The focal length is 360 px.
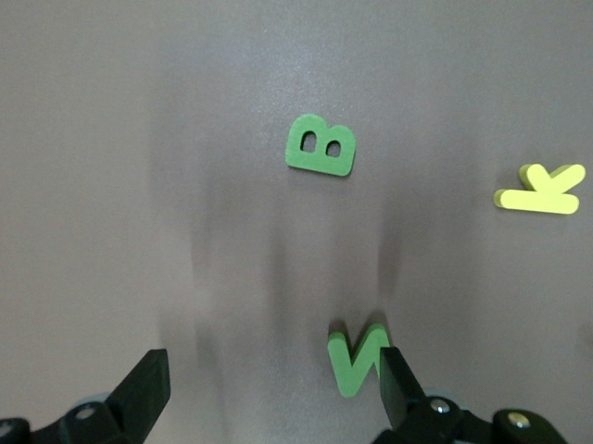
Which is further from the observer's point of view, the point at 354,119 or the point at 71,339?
the point at 71,339

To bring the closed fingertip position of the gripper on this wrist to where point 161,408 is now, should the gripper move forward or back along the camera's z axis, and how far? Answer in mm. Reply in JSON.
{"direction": "back", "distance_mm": 24}

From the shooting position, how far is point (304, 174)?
17.1 centimetres

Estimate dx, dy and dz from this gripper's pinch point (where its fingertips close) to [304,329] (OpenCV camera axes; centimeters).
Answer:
(1.4, -0.6, 1.6)

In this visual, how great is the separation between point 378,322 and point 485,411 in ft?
0.23

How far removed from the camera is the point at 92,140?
0.18 m

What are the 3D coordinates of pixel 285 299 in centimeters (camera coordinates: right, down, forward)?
(-0.6, 3.8, 17.9)

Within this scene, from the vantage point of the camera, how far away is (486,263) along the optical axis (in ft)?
0.56

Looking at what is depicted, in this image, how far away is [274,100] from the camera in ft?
0.55

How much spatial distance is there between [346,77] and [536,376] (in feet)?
0.56

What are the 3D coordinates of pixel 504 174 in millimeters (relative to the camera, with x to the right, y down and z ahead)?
(95, -23, 164)

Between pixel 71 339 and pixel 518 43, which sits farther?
pixel 71 339

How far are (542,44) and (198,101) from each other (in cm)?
15.6

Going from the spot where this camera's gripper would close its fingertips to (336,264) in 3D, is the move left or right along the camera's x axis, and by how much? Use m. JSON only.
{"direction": "right", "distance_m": 0.029}

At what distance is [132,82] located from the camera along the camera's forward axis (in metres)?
0.17

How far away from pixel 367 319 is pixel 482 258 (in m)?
0.06

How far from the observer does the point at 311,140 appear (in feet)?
0.55

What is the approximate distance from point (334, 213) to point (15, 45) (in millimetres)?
174

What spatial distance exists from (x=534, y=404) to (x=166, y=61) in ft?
0.81

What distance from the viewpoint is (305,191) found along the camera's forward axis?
0.17 meters

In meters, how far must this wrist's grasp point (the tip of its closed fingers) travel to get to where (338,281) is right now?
0.04

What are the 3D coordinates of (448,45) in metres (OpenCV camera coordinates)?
(0.067, -0.080, 0.159)

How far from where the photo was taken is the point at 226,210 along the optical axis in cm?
17.5

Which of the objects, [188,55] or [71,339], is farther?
[71,339]

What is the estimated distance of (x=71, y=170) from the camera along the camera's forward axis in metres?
0.18
